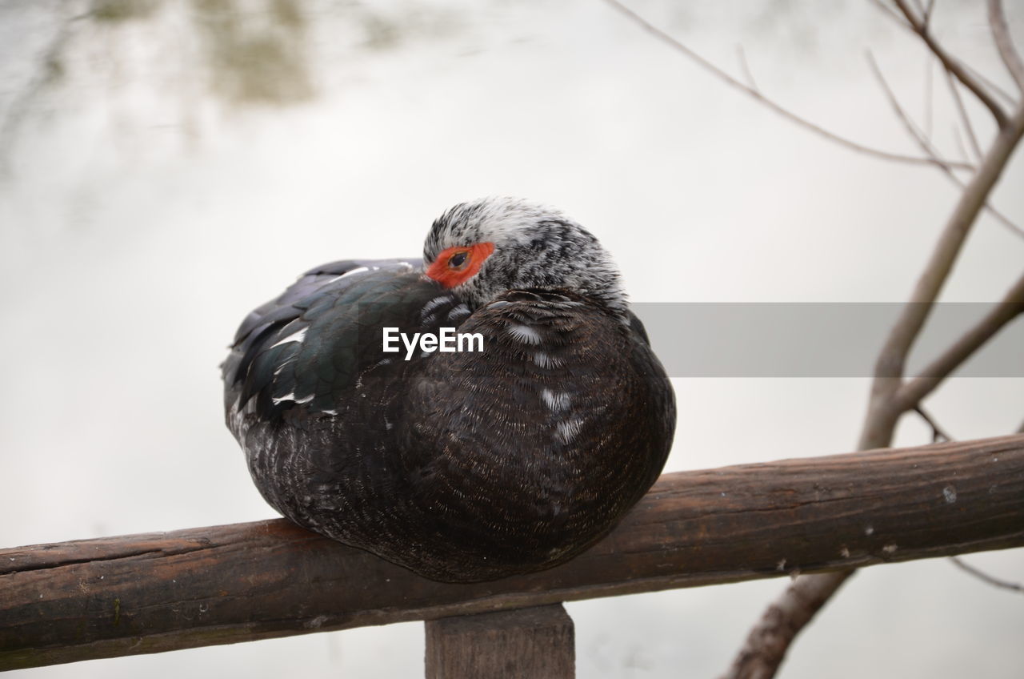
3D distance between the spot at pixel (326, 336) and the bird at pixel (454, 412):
13.0 cm
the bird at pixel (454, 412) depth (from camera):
84.5 cm
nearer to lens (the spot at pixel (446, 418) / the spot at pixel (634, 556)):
the spot at pixel (446, 418)
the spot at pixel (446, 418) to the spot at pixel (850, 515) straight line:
33.4 cm
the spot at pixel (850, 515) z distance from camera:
101.5 cm
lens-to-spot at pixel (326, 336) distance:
93.1 cm
